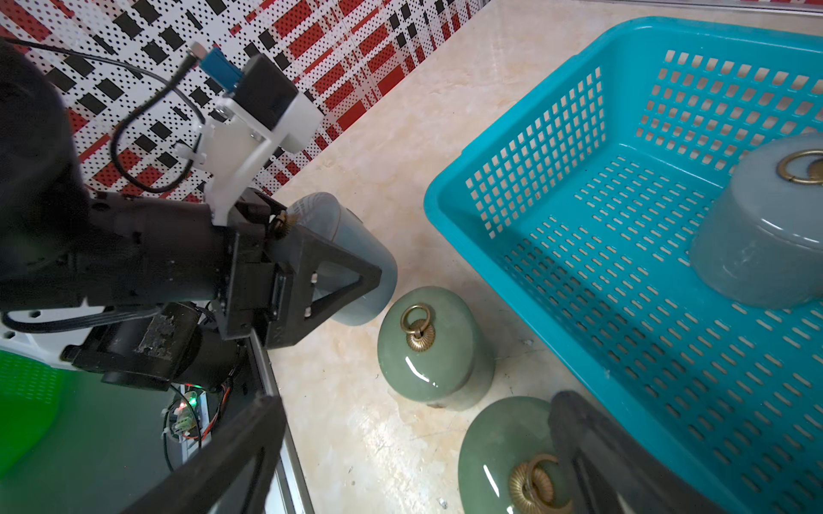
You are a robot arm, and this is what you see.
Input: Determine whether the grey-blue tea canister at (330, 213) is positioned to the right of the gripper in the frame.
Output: No.
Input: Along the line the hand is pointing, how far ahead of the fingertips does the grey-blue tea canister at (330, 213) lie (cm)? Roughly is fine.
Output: 14
